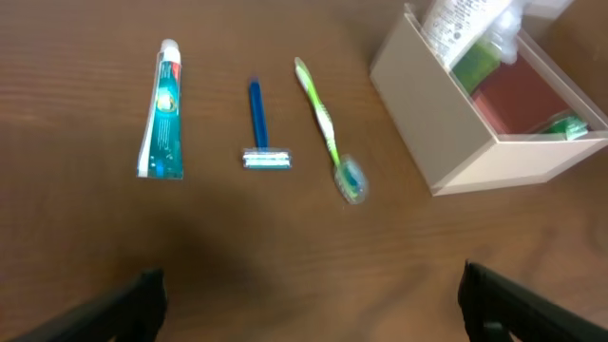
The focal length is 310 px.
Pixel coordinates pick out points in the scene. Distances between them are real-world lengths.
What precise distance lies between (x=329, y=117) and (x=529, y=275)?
0.26 m

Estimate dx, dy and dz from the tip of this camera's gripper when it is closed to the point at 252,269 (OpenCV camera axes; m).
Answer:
(-0.039, 0.038, 0.131)

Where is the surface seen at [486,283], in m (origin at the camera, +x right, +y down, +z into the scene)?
(0.048, 0.030, 0.081)

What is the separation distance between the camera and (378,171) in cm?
31.8

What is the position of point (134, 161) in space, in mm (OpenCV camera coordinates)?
(-139, -9, 248)

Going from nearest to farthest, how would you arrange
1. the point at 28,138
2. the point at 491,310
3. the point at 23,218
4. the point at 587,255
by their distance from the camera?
the point at 491,310, the point at 23,218, the point at 28,138, the point at 587,255

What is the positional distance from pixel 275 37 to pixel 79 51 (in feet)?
0.71

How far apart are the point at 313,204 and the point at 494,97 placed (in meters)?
0.34

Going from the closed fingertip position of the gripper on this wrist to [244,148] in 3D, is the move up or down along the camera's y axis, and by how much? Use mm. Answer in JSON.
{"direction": "up", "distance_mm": 55}

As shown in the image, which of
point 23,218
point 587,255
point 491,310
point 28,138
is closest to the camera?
point 491,310

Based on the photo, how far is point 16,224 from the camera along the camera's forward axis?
0.20 metres

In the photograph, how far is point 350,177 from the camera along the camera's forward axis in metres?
0.28

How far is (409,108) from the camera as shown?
0.34 meters

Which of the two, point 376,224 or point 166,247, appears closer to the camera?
point 166,247

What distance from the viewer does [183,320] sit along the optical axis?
196 millimetres

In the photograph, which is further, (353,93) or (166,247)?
(353,93)

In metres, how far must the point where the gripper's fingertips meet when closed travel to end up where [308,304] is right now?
0.14

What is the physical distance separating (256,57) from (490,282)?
0.35 meters

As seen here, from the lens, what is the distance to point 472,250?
29.4 centimetres

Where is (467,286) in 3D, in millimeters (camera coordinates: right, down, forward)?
(48, 34, 91)

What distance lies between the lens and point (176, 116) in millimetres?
270

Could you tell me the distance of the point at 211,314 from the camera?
0.20m

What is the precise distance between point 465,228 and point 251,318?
225 mm

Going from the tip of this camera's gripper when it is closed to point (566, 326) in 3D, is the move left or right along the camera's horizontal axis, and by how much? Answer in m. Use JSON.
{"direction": "right", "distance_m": 0.051}

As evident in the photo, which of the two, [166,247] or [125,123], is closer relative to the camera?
[166,247]

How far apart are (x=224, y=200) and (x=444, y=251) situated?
203 mm

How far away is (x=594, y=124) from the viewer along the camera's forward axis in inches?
13.11
